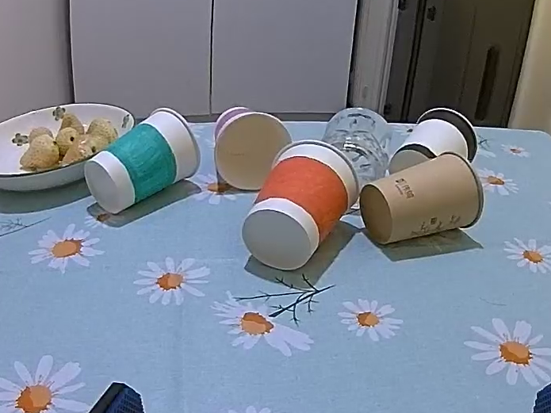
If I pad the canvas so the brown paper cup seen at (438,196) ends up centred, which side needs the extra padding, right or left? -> Right
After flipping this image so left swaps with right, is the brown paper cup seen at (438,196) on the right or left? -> Left
